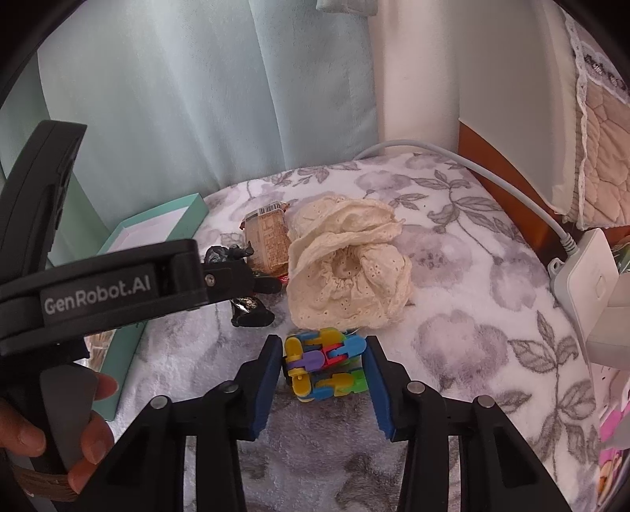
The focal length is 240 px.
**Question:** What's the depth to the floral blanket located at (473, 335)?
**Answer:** It's 4.9 in away.

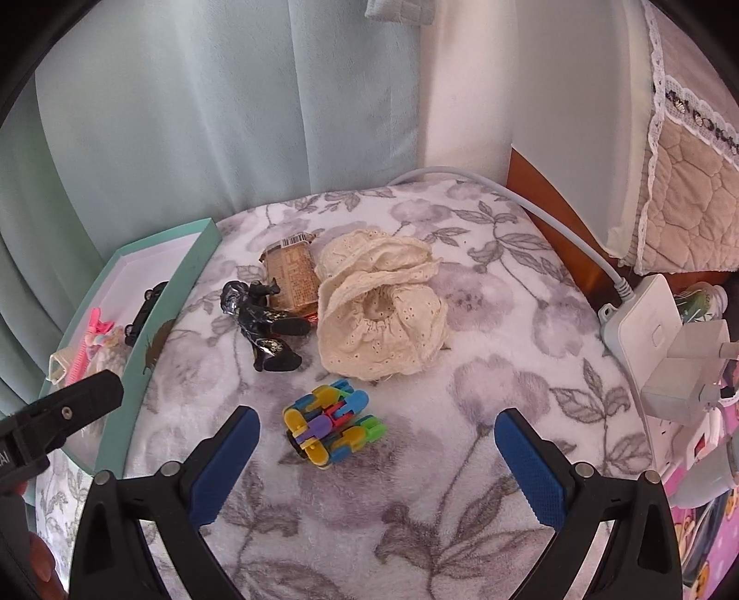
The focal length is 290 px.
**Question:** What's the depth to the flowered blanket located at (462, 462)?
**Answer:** It's 5.1 in away.

